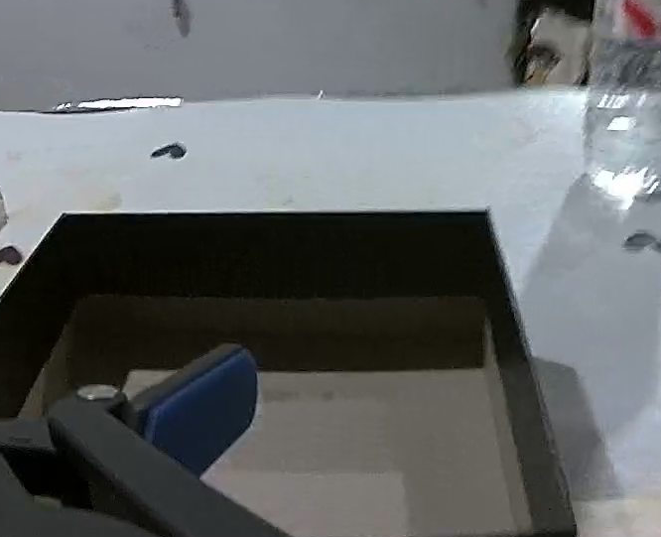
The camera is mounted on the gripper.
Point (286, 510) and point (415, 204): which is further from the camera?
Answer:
Point (415, 204)
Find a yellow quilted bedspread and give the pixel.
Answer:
Not found
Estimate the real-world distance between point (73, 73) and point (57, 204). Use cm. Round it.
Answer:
87 cm
